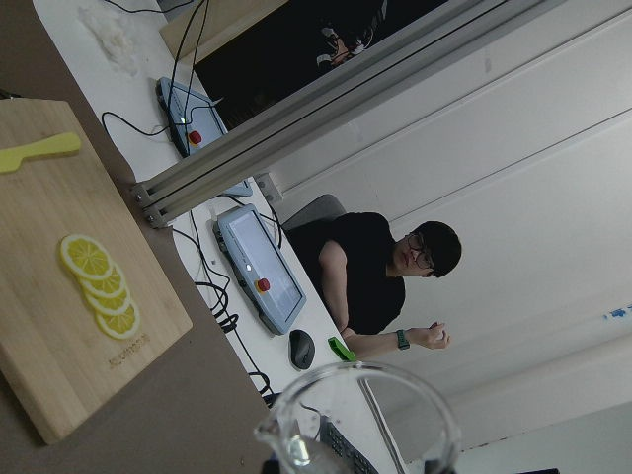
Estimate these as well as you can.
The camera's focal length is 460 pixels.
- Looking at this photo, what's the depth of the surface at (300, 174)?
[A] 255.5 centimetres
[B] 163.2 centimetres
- A
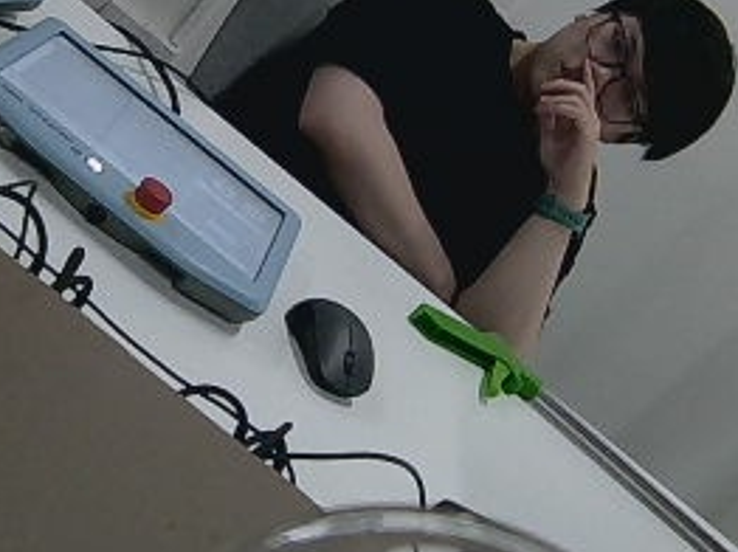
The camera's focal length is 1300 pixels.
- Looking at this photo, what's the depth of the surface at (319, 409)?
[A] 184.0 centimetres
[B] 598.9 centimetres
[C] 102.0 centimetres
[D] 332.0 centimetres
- C
